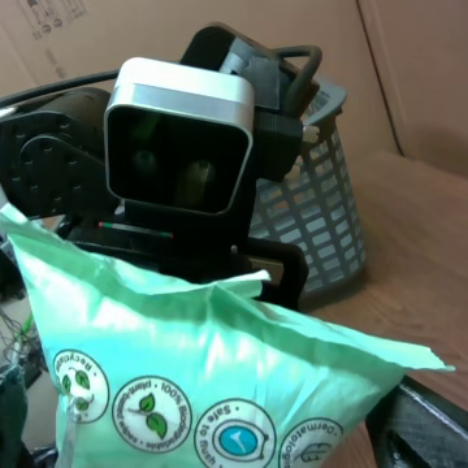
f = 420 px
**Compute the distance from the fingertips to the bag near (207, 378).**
Looks like 2.5 cm.

